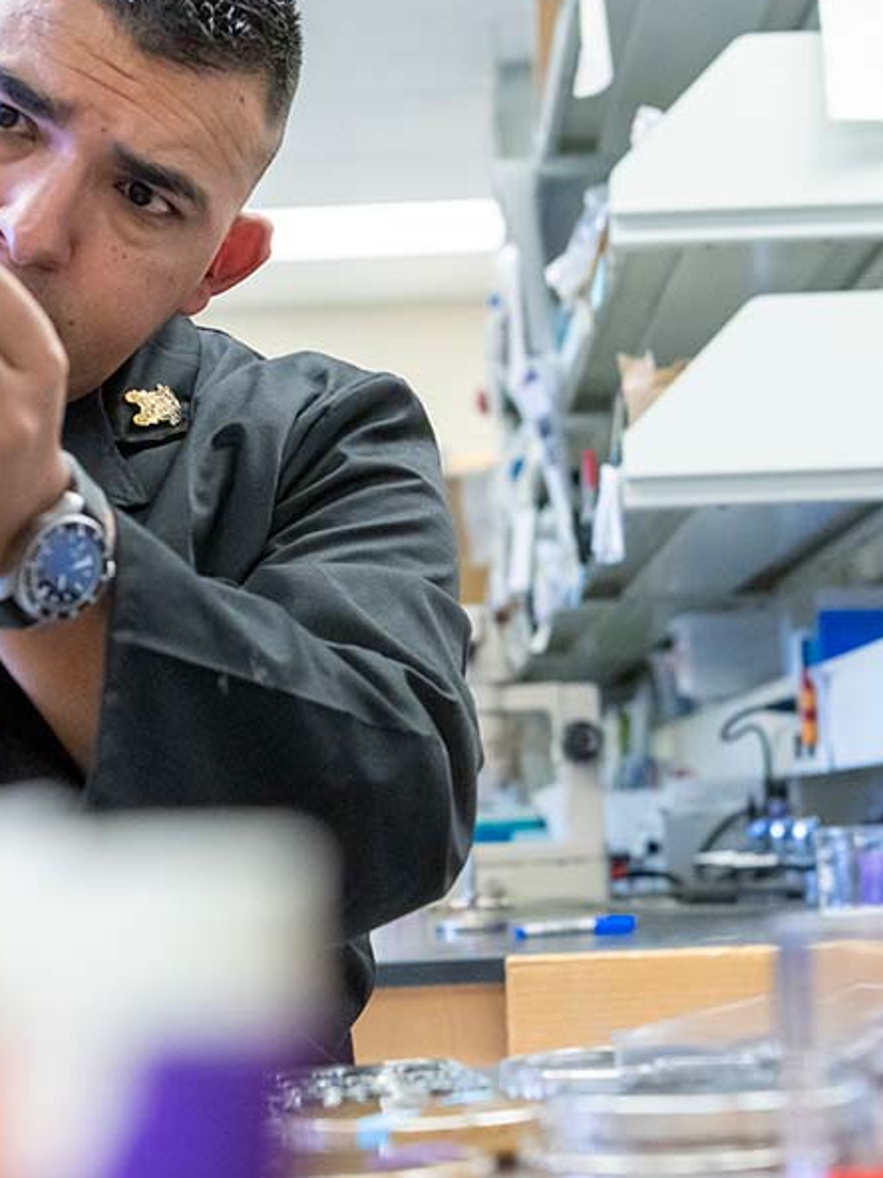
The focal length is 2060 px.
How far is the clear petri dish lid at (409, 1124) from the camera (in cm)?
70.1
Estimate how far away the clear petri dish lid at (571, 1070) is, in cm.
77.3
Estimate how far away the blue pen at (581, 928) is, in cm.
313.7
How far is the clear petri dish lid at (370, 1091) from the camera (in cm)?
81.4
